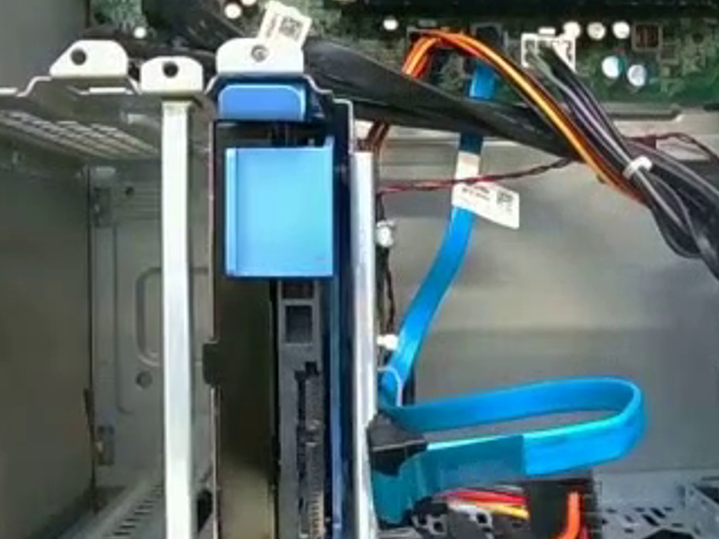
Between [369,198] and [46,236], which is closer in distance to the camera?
[369,198]

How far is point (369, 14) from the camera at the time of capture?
12.49 inches

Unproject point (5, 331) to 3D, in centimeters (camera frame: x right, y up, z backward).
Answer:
(-9.5, -1.7, -24.8)

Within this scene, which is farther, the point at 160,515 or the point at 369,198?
the point at 160,515

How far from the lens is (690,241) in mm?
263

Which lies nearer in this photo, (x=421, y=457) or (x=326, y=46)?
(x=421, y=457)

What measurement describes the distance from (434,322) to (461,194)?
7.9cm

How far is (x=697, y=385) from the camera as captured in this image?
1.110 feet

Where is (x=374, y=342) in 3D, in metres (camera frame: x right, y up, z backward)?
(0.003, -0.016, -0.193)

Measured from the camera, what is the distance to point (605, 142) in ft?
0.869

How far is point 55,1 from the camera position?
274mm

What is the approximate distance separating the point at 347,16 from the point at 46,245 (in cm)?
12.9

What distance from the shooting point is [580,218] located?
33.9 cm

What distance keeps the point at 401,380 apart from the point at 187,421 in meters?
0.090

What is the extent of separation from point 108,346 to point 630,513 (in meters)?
0.200

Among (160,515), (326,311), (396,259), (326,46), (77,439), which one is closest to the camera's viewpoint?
(326,311)

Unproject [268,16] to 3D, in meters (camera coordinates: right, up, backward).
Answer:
(-0.025, 0.070, -0.247)

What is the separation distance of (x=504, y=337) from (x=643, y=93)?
0.105 m

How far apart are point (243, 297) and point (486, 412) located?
0.237ft

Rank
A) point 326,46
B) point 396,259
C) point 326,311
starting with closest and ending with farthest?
point 326,311 < point 326,46 < point 396,259

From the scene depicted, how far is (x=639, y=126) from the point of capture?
0.329 meters

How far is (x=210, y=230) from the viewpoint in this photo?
18.5 cm

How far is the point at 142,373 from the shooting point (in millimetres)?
338
